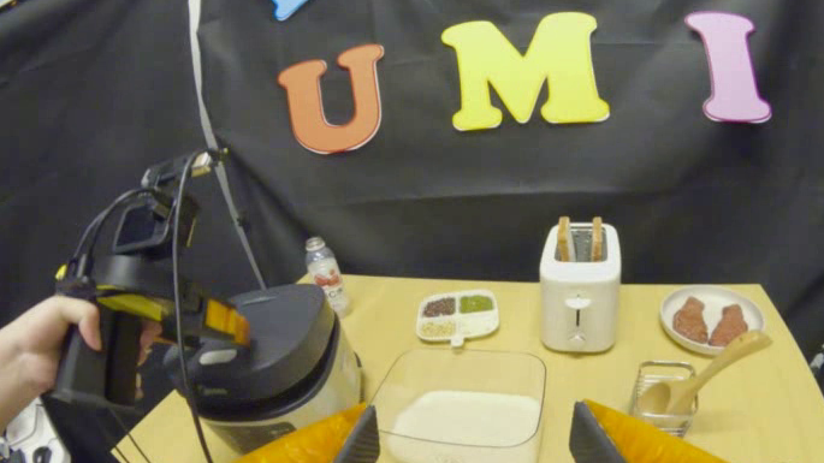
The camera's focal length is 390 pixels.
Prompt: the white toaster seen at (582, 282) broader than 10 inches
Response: No

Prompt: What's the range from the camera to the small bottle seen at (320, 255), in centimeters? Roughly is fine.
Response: 77 centimeters

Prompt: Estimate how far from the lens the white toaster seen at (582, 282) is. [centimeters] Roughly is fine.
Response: 56 centimeters

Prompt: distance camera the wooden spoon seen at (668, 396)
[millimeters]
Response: 391 millimeters

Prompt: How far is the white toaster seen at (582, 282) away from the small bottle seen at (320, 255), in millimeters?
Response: 529 millimeters

